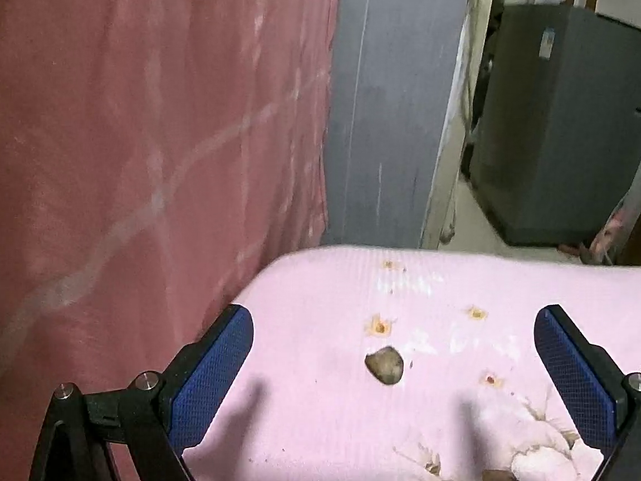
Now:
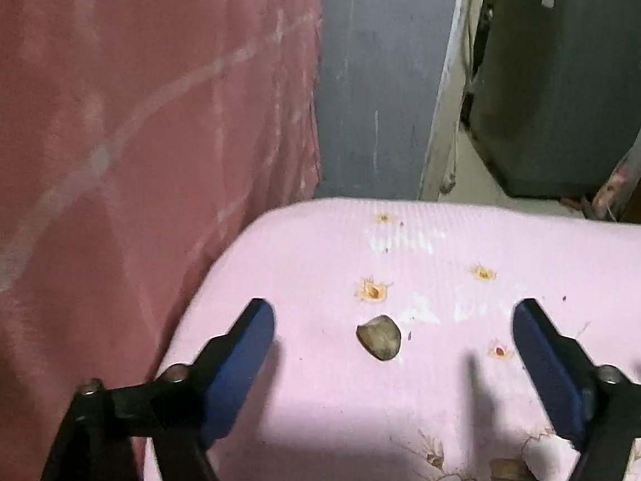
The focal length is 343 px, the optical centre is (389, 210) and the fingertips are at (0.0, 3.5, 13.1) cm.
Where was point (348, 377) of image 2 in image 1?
[356, 398]
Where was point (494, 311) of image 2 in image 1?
[486, 345]
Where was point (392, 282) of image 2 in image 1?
[396, 319]
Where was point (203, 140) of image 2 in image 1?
[232, 188]
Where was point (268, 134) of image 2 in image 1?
[284, 184]
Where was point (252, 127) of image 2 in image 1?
[271, 177]
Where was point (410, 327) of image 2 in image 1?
[411, 357]
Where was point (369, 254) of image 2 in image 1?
[375, 295]
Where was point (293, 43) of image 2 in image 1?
[307, 99]
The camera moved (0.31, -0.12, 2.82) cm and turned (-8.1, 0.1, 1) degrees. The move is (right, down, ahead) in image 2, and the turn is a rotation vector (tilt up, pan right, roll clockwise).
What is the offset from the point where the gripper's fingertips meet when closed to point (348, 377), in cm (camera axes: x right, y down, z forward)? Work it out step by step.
In image 1: (356, 398)
Lens distortion: too large to triangulate
Depth ~ 13.7 cm
Right of the camera ~ -1.8 cm
Down from the camera ~ 7.3 cm
Offset = (right, down, depth) - fingertips = (-1.8, 7.3, 13.7) - (0.0, 3.5, 13.1) = (-1.8, 3.8, 0.6) cm
Is that point where the fingertips would close? no
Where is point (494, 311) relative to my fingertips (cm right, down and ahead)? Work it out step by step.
In image 1: (486, 345)
Lens distortion: too large to triangulate
Depth ~ 17.5 cm
Right of the camera ~ 5.7 cm
Down from the camera ~ 5.5 cm
Offset = (right, down, depth) - fingertips = (5.7, 5.5, 17.5) - (0.0, 3.5, 13.1) = (5.7, 2.0, 4.4) cm
Is that point where the fingertips would close? no
